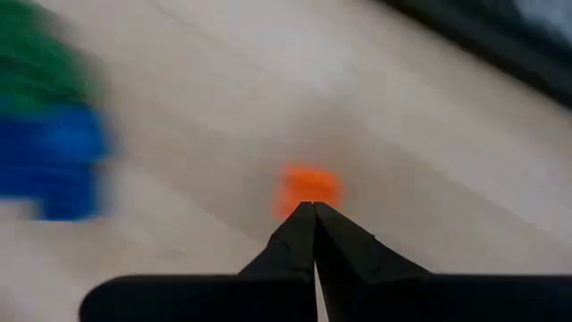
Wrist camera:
closest to cam between the spot at column 279, row 41 and the spot at column 260, row 261? Tell me briefly.
Going with the spot at column 260, row 261.
closest to cam between the spot at column 37, row 239 and the spot at column 487, row 169? Tell me briefly.
Going with the spot at column 487, row 169.
Estimate the distance that separates the spot at column 260, row 261 and the spot at column 347, row 63. Report lengths in centimeters. Answer in a sentence.
They're about 13.6 cm apart.
